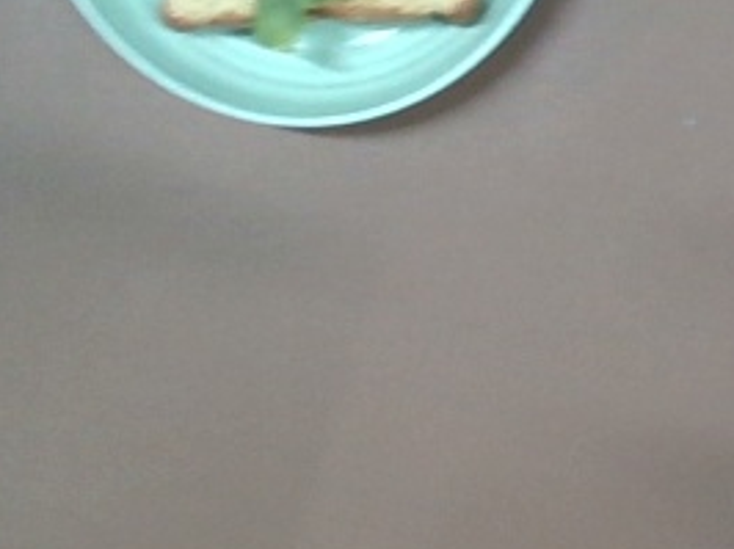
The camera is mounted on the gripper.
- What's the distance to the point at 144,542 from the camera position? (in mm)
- 471 mm
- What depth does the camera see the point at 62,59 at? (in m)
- 0.447 m
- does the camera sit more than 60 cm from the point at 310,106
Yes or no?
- no
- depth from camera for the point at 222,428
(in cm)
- 45.4 cm
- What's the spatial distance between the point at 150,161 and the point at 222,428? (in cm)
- 11.1 cm
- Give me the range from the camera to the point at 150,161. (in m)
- 0.444 m
